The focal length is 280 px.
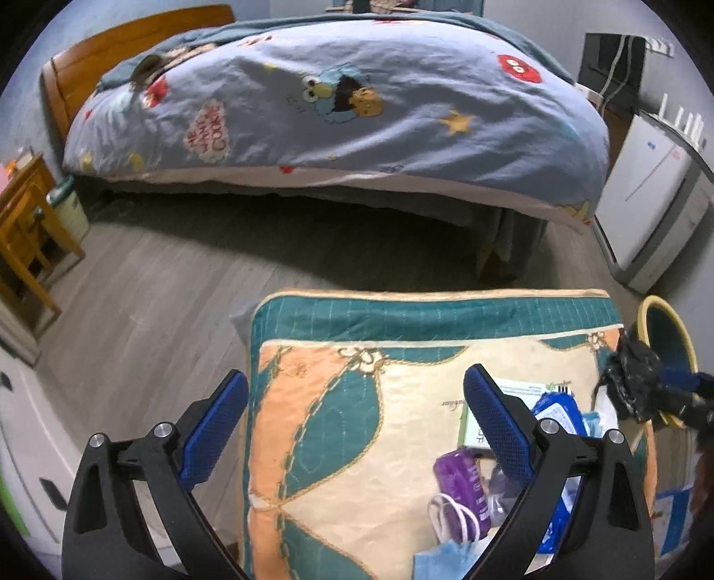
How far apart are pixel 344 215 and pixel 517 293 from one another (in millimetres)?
550

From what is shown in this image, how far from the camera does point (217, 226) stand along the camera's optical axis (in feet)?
2.40

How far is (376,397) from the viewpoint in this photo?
0.24m

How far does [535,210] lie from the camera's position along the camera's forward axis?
0.35 m

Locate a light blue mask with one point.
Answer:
(442,560)

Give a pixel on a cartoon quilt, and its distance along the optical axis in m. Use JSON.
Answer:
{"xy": [339, 103], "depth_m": 0.392}

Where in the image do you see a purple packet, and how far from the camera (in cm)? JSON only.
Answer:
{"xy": [462, 478], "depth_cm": 17.5}

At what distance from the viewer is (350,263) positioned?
2.140 ft

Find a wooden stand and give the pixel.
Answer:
(22, 223)

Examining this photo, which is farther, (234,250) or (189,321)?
(234,250)

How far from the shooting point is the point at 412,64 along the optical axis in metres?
0.32

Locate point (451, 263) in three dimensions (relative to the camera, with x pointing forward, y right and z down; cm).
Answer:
(65.9, 23.6, -8.0)

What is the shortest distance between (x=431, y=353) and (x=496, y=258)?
1.319 ft

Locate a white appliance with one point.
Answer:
(647, 196)

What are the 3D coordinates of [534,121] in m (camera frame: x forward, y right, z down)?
(0.282, 0.263, -0.257)

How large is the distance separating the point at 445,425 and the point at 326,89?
52.5 cm

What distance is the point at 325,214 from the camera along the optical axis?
0.75 meters

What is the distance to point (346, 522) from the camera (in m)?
0.17

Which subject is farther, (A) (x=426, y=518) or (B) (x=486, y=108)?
(B) (x=486, y=108)

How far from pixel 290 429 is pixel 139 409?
468 mm

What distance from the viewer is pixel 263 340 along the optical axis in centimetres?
28.2

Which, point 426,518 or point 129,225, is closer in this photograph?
point 426,518
